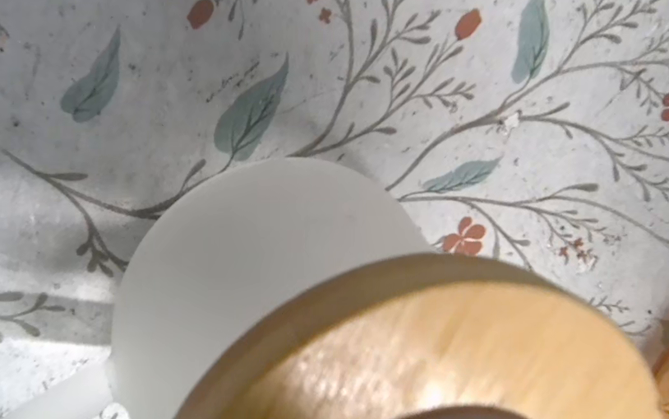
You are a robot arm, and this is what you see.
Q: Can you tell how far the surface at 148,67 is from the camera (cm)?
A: 15.2 centimeters.
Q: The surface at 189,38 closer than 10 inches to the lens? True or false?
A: True.
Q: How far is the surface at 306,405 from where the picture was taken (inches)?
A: 3.1 inches.
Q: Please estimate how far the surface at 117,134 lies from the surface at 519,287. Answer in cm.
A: 11.5 centimeters.
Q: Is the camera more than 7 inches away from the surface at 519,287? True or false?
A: False.
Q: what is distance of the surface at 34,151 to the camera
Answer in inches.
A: 5.7 inches.
